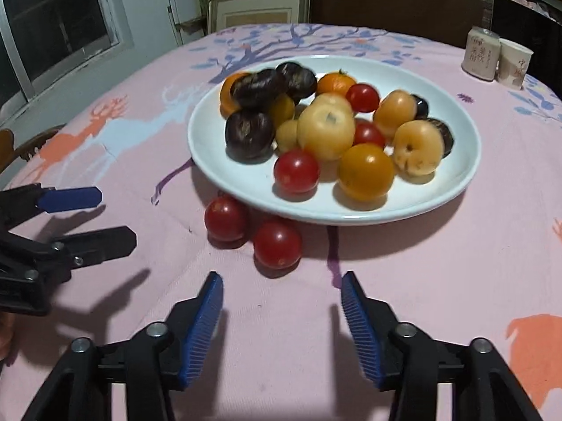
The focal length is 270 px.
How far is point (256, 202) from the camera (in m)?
0.151
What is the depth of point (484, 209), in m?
0.174
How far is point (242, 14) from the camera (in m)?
1.214
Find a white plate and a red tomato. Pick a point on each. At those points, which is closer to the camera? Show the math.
White plate: at (248, 181), depth ≈ 20.1 cm
Red tomato: at (297, 169), depth ≈ 17.2 cm
Compare the depths: 17.2 < 20.1
Closer: red tomato
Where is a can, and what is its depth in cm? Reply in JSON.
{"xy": [481, 58], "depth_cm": 31.8}
